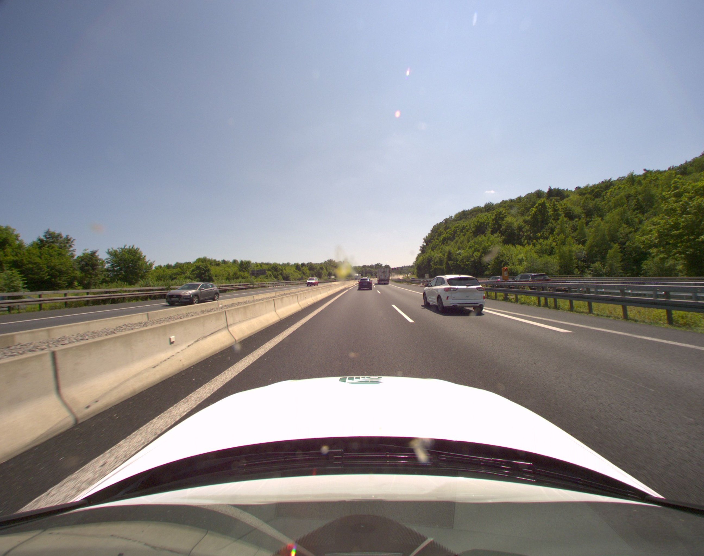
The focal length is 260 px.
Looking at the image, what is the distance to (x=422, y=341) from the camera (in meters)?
6.37

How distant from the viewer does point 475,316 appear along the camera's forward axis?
10.1 meters

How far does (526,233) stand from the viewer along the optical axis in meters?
70.6

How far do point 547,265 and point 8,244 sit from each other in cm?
8727

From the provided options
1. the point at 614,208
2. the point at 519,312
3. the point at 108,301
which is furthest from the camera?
the point at 614,208

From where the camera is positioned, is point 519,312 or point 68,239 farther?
point 68,239

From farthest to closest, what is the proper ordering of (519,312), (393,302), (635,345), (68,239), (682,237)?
(68,239), (682,237), (393,302), (519,312), (635,345)

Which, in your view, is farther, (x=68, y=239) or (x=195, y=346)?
(x=68, y=239)

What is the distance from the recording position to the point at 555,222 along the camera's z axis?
66609mm

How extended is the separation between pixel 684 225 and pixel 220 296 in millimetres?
42558

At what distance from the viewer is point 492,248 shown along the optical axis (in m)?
70.0

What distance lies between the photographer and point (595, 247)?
57.1 metres

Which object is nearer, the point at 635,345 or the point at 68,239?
the point at 635,345

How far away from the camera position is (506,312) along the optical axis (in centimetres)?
1108

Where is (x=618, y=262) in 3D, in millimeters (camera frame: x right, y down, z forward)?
(52478, -2807, 52860)

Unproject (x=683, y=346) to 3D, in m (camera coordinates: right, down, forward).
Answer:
(6.93, 1.47, 5.60)

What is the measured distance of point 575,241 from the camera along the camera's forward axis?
56.5 metres

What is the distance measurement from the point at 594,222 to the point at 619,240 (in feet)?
26.8

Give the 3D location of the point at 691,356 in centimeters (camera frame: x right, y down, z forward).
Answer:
(616, 145, 484)

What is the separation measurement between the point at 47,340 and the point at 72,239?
51259 mm

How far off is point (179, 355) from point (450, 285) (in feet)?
29.7

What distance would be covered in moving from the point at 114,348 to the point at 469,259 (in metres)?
77.3

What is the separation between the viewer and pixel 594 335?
22.2ft
